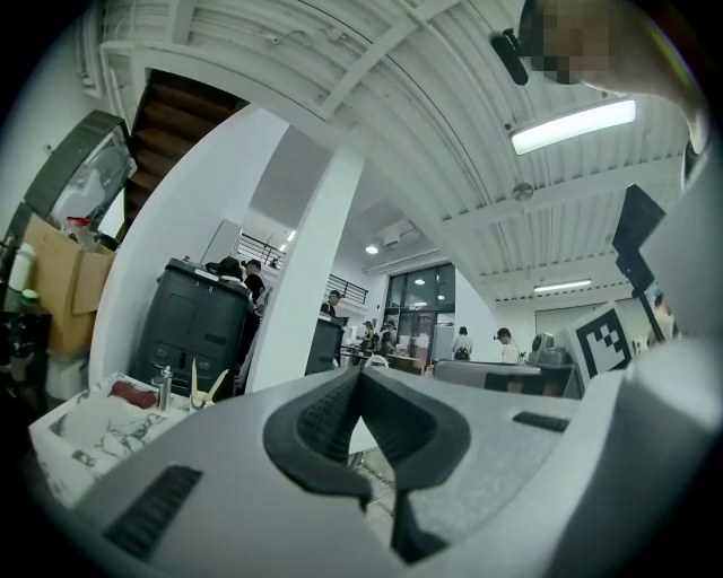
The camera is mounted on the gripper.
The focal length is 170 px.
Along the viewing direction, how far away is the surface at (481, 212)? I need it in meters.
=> 1.681 m
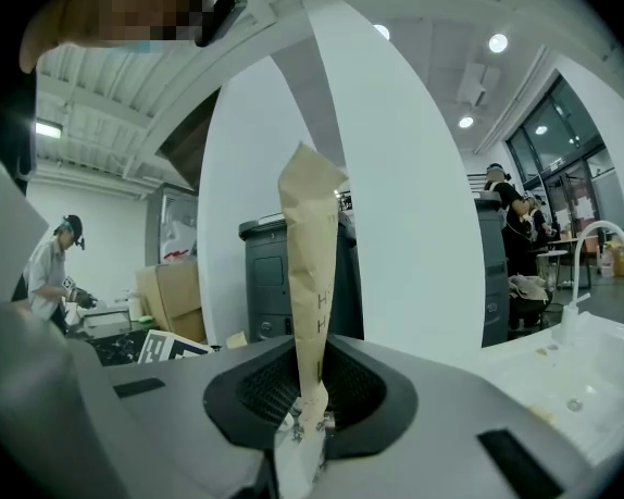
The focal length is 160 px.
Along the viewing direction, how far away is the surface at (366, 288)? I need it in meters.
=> 0.254 m
